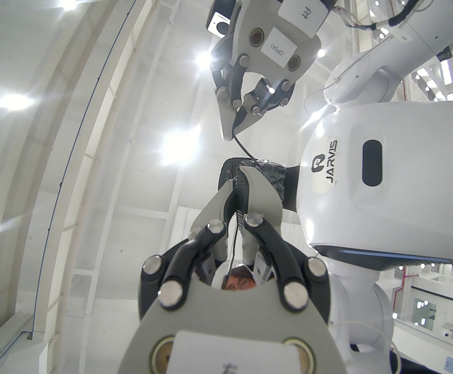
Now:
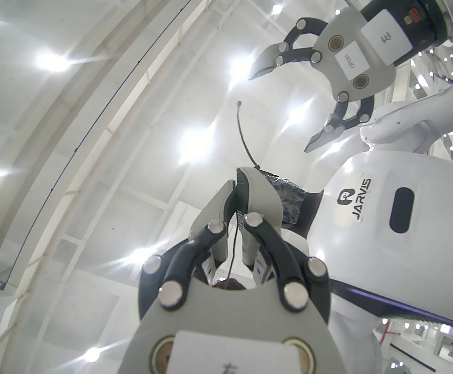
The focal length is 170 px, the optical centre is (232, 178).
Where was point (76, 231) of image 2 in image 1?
[85, 263]
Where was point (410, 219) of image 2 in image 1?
[381, 170]
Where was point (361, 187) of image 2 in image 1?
[330, 150]
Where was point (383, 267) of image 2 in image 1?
[366, 222]
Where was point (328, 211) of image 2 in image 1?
[306, 181]
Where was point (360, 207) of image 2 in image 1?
[332, 170]
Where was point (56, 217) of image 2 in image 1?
[62, 255]
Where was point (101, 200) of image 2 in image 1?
[101, 226]
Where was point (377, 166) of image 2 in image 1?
[341, 125]
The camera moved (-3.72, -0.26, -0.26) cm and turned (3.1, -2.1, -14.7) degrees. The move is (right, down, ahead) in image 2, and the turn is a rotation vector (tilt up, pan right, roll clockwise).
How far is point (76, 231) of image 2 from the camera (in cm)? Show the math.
Match in image 1: (85, 263)
Lens distortion: too large to triangulate
Depth by eye ≈ 507.9 cm
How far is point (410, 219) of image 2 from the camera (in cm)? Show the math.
Match in image 1: (381, 170)
Lens distortion: too large to triangulate
Depth by eye ≈ 22.6 cm
